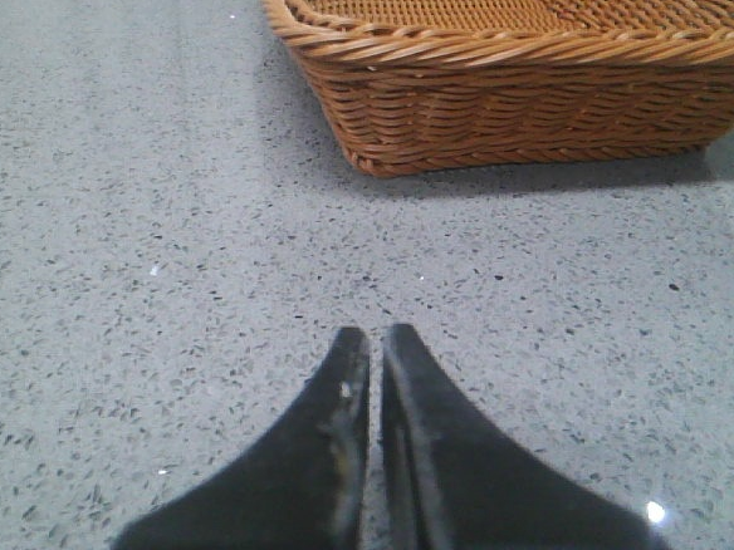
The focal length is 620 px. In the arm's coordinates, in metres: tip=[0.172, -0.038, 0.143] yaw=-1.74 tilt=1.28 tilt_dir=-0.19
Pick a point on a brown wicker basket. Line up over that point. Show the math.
Brown wicker basket: pixel (444, 57)
Where the gripper would land: (353, 512)
Error right in the image: about 0.021 m
Error up in the image: about 0.119 m
Image right, in the arm's axes = (cos(yaw), sin(yaw)) = (cos(-1.74), sin(-1.74)) = (-0.168, -0.986)
Image up, in the arm's axes = (-sin(yaw), cos(yaw)) = (0.986, -0.168)
Move = error right * image right + error up * image up = 0.021 * (-0.168, -0.986) + 0.119 * (0.986, -0.168) = (0.114, -0.041) m
Goal = tip + move = (0.172, -0.038) + (0.114, -0.041) = (0.286, -0.079) m
Length of the move = sqrt(0.114^2 + (-0.041)^2) = 0.121 m
Lined up already (within 0.02 m)? 0.121 >= 0.02, so no
